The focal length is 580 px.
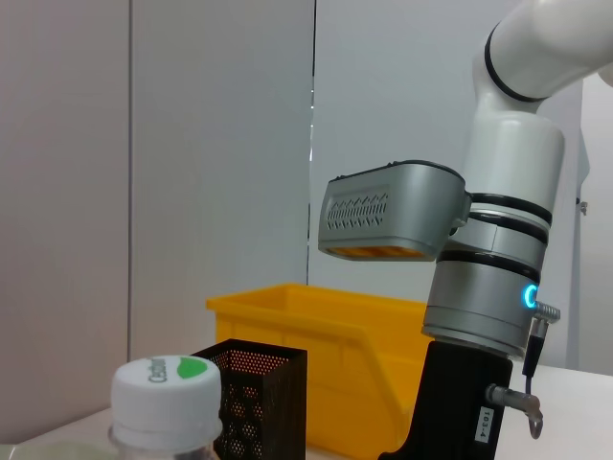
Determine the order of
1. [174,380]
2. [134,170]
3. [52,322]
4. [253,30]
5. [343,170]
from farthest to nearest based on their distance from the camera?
[343,170]
[253,30]
[134,170]
[52,322]
[174,380]

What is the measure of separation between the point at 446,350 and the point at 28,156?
1.315ft

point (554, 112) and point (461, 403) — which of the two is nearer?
point (461, 403)

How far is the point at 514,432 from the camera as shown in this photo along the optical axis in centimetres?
57.7

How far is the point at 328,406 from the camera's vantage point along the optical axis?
0.516 m

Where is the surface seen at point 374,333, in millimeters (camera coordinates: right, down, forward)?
(80, 108, 623)

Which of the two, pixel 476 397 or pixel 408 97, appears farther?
pixel 408 97

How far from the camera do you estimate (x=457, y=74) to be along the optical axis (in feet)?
2.860

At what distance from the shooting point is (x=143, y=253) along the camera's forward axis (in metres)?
0.649

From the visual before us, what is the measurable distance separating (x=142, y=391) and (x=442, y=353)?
0.679 feet

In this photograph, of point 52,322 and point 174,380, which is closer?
point 174,380

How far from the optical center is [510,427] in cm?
58.8

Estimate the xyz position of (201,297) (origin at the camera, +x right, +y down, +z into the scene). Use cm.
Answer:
(-12.5, 8.2, 74.1)

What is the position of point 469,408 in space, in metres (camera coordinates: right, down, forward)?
(0.091, 0.094, 0.314)

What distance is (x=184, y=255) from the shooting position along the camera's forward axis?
0.708 meters

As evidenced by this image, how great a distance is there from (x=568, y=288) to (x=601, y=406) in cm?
21.6

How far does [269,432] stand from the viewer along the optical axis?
39.6 centimetres

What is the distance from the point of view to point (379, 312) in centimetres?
62.0

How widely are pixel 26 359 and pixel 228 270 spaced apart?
0.303 metres

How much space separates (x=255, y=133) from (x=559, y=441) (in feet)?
1.742

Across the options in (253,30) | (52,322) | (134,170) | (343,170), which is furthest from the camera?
(343,170)

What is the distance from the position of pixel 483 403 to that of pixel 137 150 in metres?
0.457

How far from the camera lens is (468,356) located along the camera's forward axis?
318 millimetres
